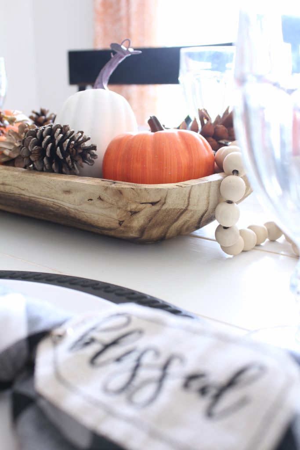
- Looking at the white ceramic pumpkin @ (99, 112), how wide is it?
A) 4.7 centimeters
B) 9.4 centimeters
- B
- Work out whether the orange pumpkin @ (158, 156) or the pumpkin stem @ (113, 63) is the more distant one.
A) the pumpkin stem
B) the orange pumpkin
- A
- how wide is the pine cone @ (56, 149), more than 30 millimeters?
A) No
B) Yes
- B
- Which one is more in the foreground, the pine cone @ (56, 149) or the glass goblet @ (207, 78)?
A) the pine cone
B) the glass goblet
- A
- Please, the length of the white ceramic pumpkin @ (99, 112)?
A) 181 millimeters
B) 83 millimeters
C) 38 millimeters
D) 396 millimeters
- A
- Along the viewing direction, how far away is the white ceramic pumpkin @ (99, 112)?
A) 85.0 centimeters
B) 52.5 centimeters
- A
